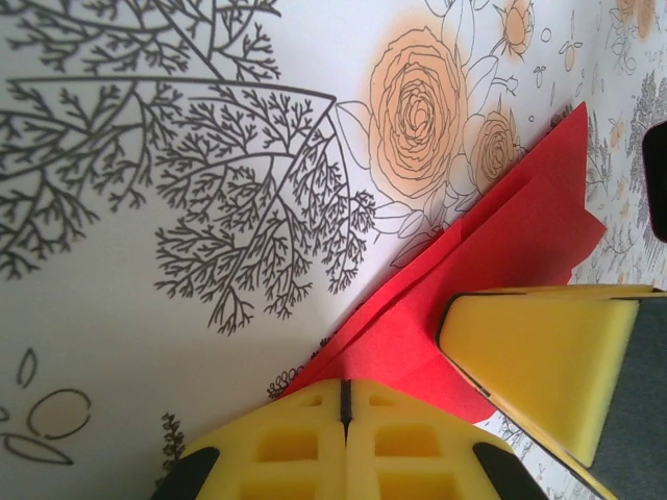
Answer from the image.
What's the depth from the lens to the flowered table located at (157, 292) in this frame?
Approx. 6.2 cm.
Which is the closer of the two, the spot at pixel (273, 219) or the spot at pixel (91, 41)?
The spot at pixel (91, 41).
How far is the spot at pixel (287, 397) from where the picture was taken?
Approx. 8.1 cm.
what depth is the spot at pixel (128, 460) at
Approx. 6.4 cm.
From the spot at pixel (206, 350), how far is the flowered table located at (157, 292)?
Approx. 1.4 cm.
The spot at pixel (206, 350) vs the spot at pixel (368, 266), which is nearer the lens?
The spot at pixel (206, 350).
